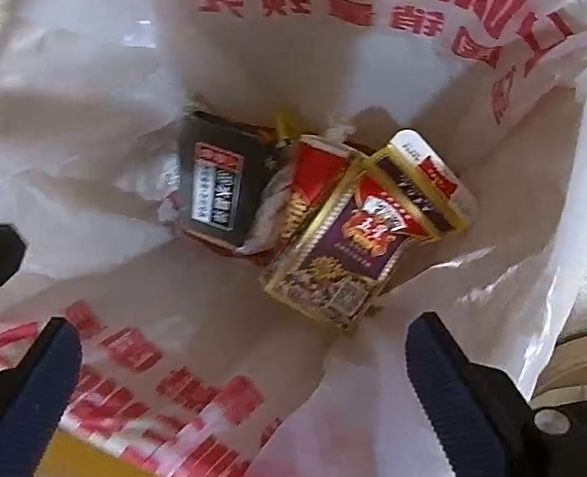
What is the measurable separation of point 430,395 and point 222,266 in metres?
0.231

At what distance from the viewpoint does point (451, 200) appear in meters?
0.236

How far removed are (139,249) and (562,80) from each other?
0.248 m

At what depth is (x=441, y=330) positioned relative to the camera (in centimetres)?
10.6

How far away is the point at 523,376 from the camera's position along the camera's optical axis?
0.451 ft

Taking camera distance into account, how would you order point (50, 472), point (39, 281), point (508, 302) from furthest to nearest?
point (50, 472)
point (39, 281)
point (508, 302)

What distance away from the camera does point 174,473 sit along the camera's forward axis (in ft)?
0.537

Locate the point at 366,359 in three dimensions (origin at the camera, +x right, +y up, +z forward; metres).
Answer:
(0.036, -0.060, 0.242)

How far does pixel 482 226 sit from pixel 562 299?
0.251 ft

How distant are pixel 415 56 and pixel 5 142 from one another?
19.8 cm

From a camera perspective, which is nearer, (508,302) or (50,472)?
(508,302)

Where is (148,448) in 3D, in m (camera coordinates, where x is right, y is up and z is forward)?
(-0.051, -0.078, 0.168)

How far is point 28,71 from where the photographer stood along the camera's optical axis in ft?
0.546

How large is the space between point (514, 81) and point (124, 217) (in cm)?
21.5

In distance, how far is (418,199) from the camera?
244 millimetres

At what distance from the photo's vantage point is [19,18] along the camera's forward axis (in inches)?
6.09

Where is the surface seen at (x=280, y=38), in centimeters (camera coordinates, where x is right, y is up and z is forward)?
(-0.6, 10.7, 25.5)

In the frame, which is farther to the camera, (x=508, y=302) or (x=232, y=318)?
(x=232, y=318)

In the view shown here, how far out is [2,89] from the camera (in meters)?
0.162

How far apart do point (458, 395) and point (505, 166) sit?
0.137 m

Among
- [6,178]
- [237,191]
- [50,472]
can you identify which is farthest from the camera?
[50,472]

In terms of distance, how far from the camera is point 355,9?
215mm
